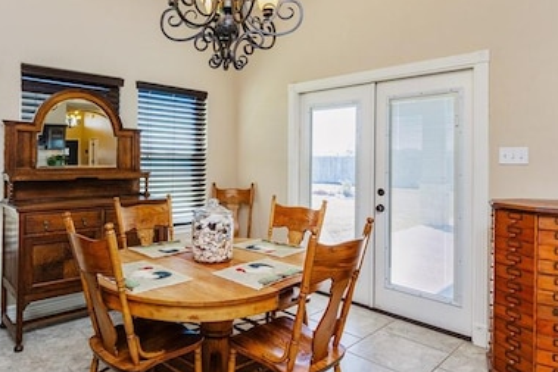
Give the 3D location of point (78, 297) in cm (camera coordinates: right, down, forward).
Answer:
(-182, 101, 349)

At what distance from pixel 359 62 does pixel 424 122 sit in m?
0.79

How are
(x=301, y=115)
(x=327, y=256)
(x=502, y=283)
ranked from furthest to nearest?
(x=301, y=115) → (x=502, y=283) → (x=327, y=256)

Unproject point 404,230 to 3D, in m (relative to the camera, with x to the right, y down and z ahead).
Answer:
(1.02, 0.36, 3.61)

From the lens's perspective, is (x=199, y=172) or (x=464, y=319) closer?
(x=464, y=319)

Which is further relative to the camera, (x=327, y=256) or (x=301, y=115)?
(x=301, y=115)

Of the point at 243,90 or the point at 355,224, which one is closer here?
the point at 355,224

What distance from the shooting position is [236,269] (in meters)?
2.16

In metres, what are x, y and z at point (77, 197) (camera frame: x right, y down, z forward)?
(-1.63, 0.09, 3.05)

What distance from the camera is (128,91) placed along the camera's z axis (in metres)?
3.66

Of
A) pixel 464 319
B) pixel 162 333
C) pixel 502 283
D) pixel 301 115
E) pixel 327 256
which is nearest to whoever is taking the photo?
pixel 327 256

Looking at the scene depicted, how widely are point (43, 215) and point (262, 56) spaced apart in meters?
2.85

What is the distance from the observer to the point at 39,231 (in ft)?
8.76

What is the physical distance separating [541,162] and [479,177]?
0.37 m

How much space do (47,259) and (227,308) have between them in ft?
5.73

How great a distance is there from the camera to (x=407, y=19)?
340 centimetres

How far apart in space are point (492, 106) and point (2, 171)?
372 centimetres

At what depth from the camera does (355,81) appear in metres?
3.71

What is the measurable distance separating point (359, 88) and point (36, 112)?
2813mm

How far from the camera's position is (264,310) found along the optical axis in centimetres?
186

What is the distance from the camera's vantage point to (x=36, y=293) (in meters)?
2.68

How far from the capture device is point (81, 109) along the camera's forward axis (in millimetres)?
3144

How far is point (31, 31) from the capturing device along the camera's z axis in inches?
117
